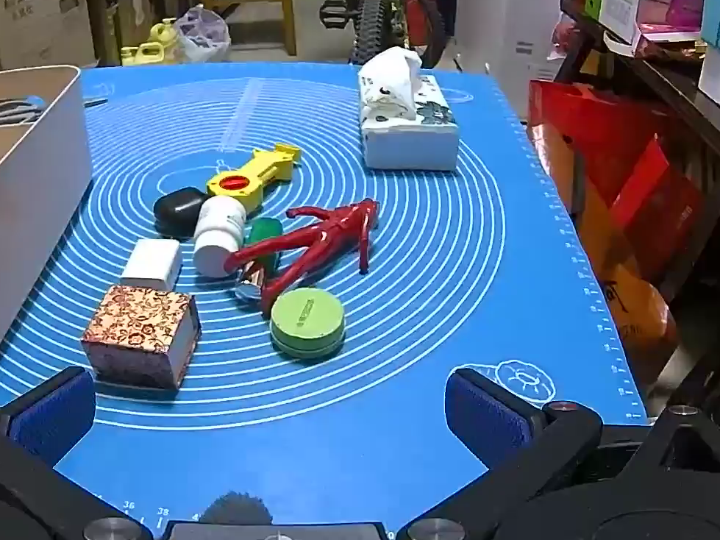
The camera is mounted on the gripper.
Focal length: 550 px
- To move the patterned box @ (x=143, y=338) farther from the frame's centre, would a left or right pan of the camera help?
= right
- Does a rightward nudge carry the black case @ (x=181, y=209) toward the centre or away from the centre of the image?
= toward the centre
- Would a gripper starting at the left edge of the image have more or less risk of hitting the white bottle @ (x=220, y=235) than one at the right edge?
= more
